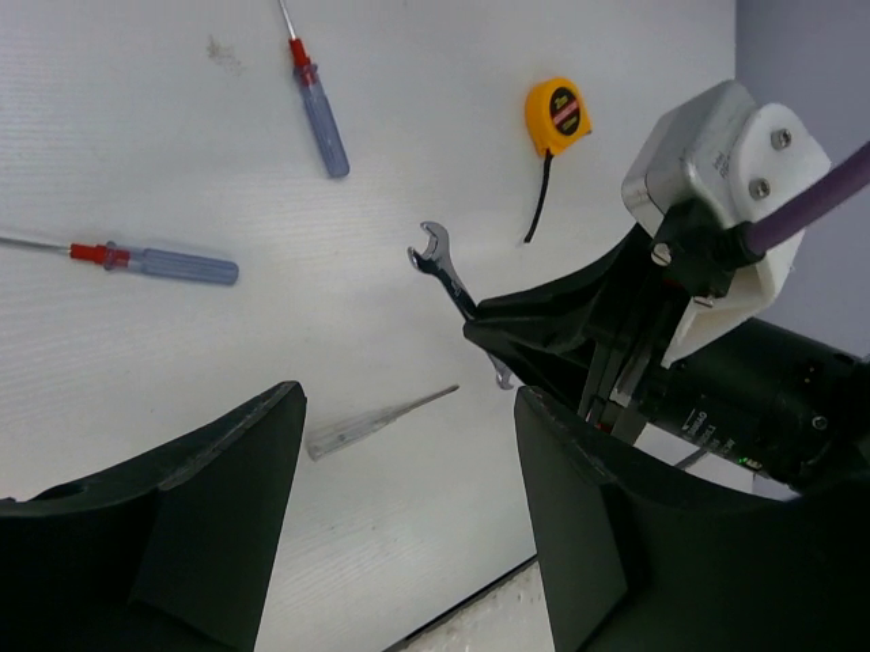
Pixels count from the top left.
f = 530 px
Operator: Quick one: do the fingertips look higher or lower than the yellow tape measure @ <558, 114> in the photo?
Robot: Lower
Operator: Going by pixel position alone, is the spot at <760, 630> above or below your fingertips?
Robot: Below
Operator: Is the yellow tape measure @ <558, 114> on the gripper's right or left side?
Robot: Right
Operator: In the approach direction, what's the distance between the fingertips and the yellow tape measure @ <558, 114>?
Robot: 337 mm
